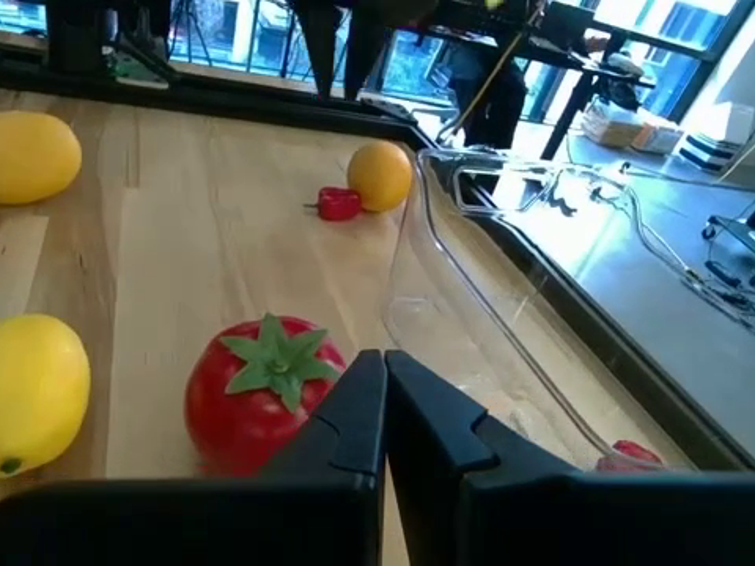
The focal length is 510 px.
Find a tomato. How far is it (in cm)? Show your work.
Location: (268, 368)
Opposite edges: (200, 455), (304, 321)
Span in pixels = √((304 − 200)² + (455 − 321)²) = 170 px
Actual span ≈ 6.8 cm
Distance = focal length × actual span / span in pixels = 510 × 6.8 / 170 = 20.4 cm
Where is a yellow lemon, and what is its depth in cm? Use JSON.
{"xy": [13, 406], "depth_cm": 18.2}
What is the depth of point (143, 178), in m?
0.409
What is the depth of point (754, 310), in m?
2.558
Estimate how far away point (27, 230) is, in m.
0.321
